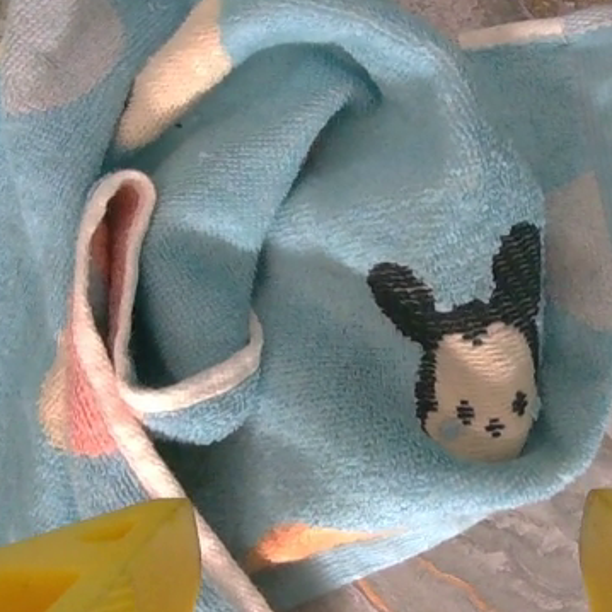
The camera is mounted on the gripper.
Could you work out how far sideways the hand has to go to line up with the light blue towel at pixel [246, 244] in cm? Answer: left 3.3
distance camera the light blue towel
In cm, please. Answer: 16.0
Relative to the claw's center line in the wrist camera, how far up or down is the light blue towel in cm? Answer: up 1.0
